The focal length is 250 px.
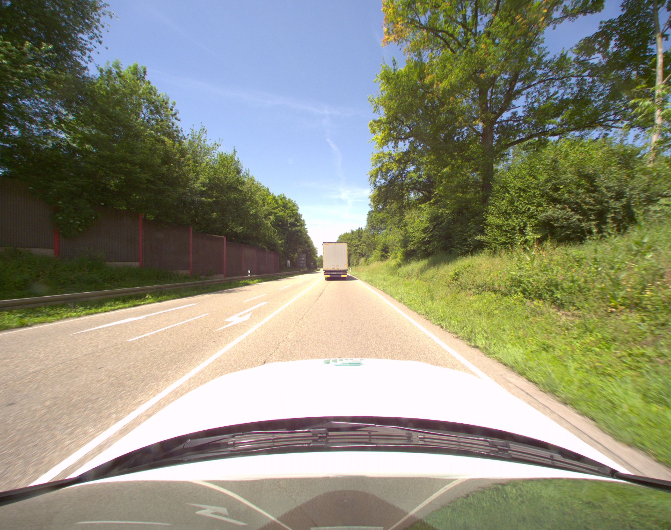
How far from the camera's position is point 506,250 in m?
10.2

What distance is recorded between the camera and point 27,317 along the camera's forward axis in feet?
25.5

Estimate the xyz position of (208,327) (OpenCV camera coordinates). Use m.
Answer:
(-3.39, 1.62, 6.45)

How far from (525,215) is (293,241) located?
4990 cm

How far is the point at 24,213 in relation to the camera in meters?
11.2

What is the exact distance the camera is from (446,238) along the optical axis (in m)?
16.6

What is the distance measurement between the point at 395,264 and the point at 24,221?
2543 cm

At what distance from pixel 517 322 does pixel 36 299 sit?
1385cm

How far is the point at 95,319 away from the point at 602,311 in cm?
1310

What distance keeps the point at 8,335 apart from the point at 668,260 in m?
14.3

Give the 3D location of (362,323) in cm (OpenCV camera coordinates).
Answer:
(58, 153, 656)

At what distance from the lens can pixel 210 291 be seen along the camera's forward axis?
1670 centimetres

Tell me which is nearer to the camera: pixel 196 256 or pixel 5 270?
pixel 5 270

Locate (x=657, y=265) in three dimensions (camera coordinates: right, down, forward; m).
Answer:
(5.37, 0.03, 4.25)

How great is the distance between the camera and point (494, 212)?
11.0m

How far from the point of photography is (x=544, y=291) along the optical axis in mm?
6238

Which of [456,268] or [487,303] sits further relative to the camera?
[456,268]

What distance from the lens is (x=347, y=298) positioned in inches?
445

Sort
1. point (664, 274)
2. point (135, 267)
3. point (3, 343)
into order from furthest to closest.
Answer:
point (135, 267) → point (3, 343) → point (664, 274)

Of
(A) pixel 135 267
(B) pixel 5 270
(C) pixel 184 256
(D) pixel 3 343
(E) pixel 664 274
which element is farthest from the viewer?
(C) pixel 184 256

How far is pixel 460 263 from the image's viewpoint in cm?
1152

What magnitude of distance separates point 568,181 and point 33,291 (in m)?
19.5

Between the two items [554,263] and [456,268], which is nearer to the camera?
[554,263]
